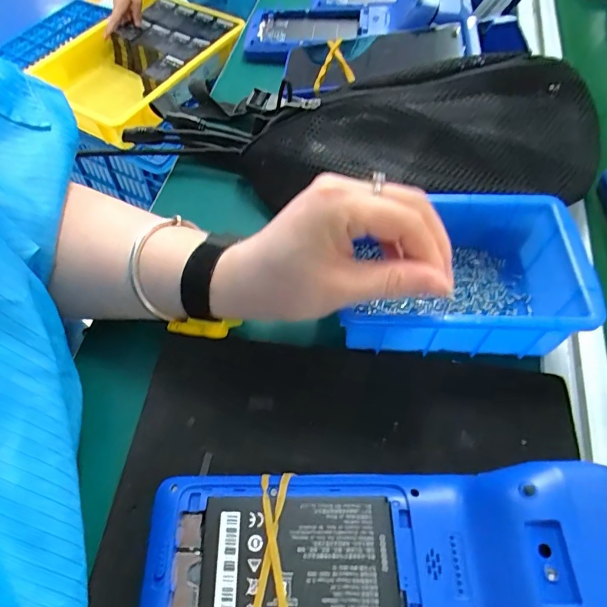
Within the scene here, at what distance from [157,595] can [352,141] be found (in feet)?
0.952

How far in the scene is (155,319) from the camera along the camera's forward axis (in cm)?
28.7

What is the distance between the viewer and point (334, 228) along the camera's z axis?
0.218 m

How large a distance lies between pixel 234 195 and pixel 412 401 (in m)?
0.214

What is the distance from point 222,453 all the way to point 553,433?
0.186 meters

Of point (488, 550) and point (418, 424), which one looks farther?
point (418, 424)

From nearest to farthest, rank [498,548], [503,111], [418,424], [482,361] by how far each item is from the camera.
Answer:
1. [498,548]
2. [418,424]
3. [482,361]
4. [503,111]

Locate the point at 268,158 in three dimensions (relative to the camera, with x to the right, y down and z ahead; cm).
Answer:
(-2.7, -11.2, 35.3)

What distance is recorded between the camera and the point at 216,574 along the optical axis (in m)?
0.212

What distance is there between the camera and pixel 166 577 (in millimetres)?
211

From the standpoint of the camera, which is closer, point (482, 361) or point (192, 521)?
point (192, 521)

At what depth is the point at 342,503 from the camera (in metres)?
0.227

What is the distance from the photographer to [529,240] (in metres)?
0.327

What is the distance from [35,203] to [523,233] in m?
0.314

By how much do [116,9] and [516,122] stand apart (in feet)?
2.948

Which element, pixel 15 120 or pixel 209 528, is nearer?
pixel 209 528

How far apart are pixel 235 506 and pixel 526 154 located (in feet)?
1.004

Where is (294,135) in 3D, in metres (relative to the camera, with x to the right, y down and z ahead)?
(-0.007, -0.126, 0.345)

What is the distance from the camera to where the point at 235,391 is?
0.902 ft

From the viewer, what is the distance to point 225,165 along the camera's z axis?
14.95 inches

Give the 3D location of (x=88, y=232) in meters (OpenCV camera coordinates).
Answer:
(-0.142, -0.047, 0.297)

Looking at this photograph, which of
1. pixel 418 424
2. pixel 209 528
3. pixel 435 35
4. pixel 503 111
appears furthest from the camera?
pixel 435 35

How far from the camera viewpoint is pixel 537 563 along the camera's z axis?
0.190 meters
